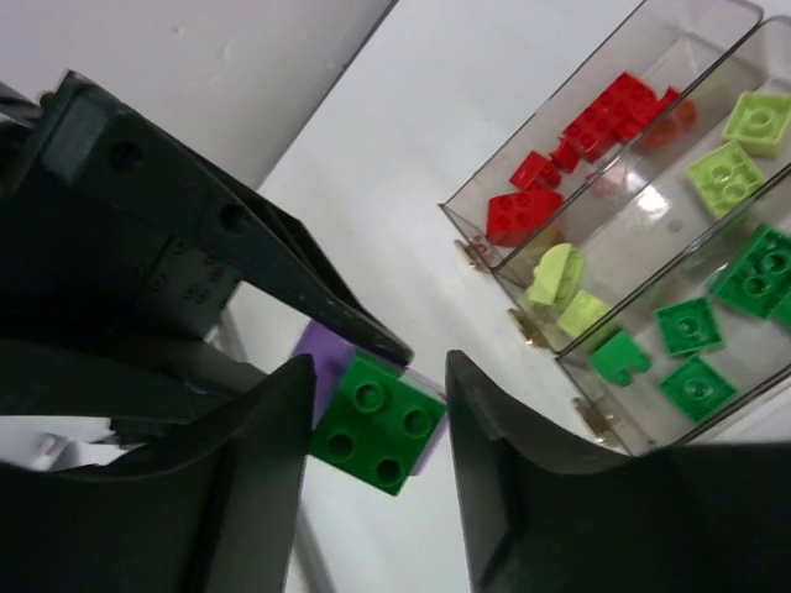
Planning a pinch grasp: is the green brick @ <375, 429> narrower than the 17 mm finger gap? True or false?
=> False
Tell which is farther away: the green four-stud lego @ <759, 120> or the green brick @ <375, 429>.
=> the green four-stud lego
